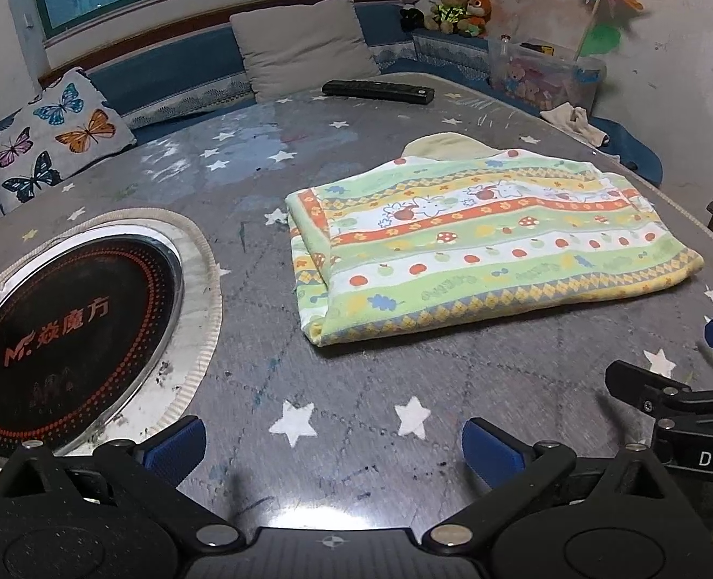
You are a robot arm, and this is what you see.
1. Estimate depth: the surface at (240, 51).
155.0 centimeters or so.
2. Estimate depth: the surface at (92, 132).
121.9 centimeters or so.
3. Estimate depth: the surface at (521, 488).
7.3 centimeters or so.
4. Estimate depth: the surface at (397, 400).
19.6 centimeters or so.
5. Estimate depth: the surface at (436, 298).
21.2 centimeters or so.
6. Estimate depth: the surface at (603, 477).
7.2 centimeters or so.
